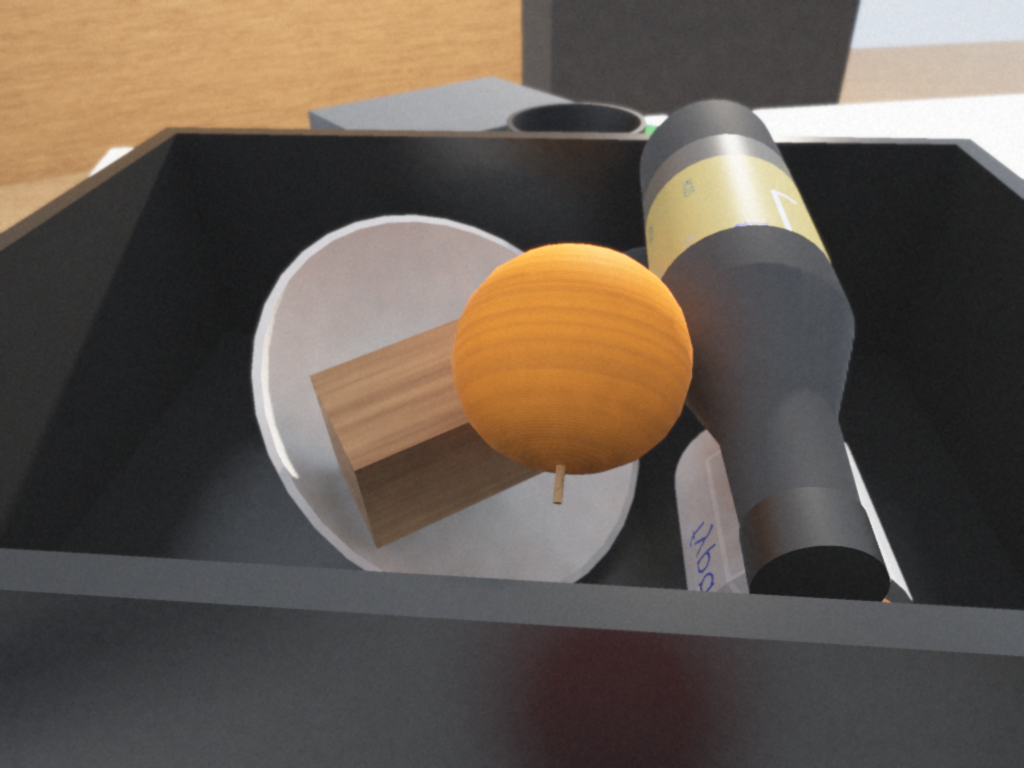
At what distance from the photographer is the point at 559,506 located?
0.329 meters

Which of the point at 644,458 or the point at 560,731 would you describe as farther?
the point at 644,458

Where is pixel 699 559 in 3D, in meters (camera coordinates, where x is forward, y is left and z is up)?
(0.250, -0.060, -0.056)

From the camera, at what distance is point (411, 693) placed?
0.513 feet

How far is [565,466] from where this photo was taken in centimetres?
20.9

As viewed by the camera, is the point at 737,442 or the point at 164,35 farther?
the point at 164,35

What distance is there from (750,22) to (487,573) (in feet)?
5.080

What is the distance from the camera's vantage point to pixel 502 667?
0.149 m

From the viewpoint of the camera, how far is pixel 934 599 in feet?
0.955

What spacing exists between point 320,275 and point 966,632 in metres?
0.242

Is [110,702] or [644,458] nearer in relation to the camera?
[110,702]

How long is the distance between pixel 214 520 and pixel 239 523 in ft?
0.037

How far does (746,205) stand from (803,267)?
38 mm

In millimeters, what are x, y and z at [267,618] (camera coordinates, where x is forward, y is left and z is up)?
(147, 46, -44)

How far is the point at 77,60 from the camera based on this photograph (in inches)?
113.86

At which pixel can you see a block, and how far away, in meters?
[409, 436], 0.241 meters

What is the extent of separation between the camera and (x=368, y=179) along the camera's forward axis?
0.401 m

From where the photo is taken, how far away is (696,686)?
147 millimetres
